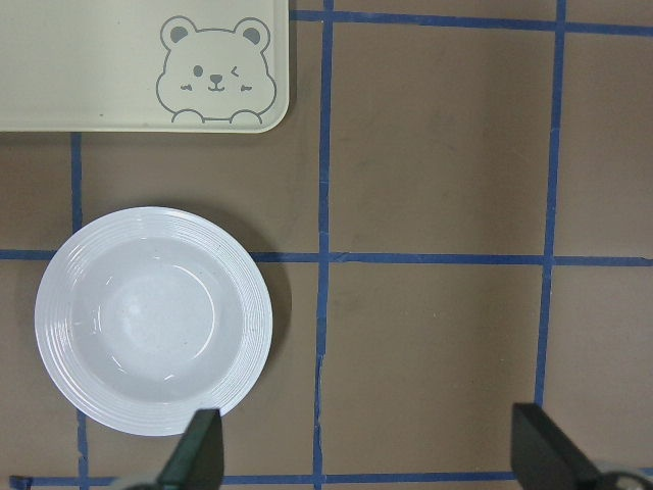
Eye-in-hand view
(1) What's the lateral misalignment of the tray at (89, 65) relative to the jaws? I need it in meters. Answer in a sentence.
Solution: Measured sideways from the fingers, the position of the tray at (89, 65) is 0.244m to the left.
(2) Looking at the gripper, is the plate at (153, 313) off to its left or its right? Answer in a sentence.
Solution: To reach the plate at (153, 313), the hand has to go left.
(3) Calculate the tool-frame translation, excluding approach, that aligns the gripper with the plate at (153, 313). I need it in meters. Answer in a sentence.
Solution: To center the plate at (153, 313) on the tool axis, the gripper moves 0.190m to the left and 0.047m down.
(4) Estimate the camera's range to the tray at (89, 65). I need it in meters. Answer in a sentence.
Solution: The camera sees the tray at (89, 65) at a depth of 0.456m.
